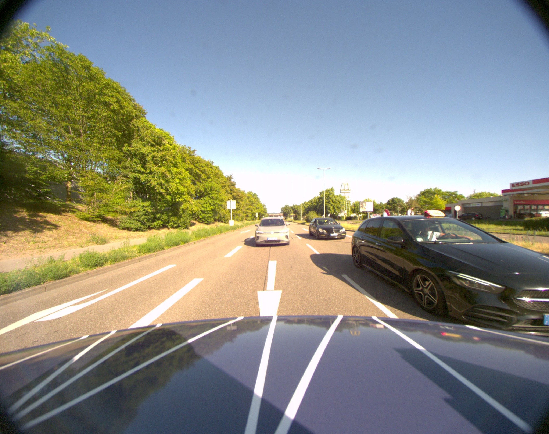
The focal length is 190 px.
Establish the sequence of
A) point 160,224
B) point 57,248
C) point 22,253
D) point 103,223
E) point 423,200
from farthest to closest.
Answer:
point 423,200 → point 160,224 → point 103,223 → point 57,248 → point 22,253

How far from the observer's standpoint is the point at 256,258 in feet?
26.3

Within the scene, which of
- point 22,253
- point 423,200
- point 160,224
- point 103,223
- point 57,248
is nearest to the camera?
point 22,253

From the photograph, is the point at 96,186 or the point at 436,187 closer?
the point at 96,186

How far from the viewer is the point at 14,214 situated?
10138 mm

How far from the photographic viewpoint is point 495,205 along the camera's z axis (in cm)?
3669

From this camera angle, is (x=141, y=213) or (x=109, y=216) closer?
(x=109, y=216)

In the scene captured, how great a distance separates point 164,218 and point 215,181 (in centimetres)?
1499

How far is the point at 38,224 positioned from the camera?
10.2m

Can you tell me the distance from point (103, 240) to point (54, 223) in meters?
3.23

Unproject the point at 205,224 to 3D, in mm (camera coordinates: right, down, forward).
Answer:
(-10919, 810, 30097)

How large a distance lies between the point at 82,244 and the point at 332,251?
12.8 meters

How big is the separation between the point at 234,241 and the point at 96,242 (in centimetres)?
791

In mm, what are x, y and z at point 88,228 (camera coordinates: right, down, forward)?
(-11852, 591, 12181)

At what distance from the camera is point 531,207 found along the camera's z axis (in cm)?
3483

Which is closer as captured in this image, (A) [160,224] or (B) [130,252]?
(B) [130,252]

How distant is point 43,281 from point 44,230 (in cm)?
848

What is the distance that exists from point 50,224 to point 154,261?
7.85 meters

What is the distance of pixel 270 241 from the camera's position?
1037 centimetres

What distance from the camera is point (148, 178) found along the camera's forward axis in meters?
13.6

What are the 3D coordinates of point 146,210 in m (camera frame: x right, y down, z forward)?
(-9.75, -0.68, 14.56)

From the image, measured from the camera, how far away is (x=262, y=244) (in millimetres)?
10016

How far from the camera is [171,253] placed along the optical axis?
32.5 ft
